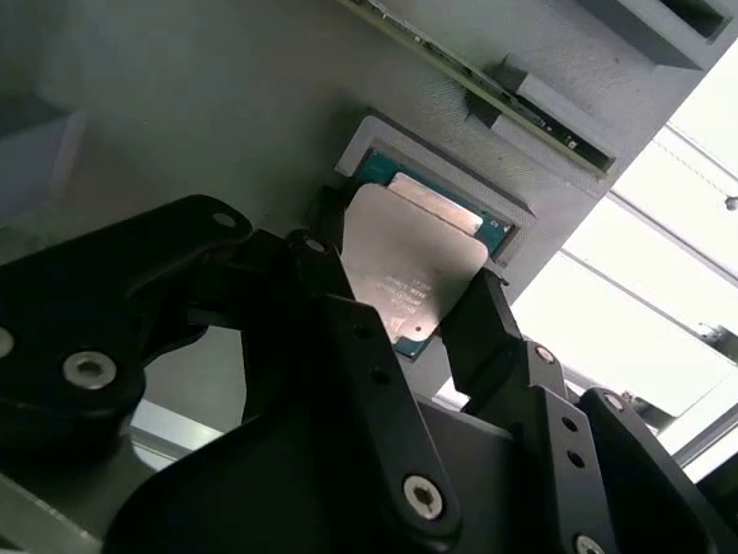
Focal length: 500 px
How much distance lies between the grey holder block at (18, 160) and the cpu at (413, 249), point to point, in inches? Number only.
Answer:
4.1
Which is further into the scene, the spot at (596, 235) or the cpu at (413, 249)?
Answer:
spot at (596, 235)
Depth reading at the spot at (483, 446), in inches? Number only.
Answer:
3.4
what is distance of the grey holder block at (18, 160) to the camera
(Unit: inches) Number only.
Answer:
4.8
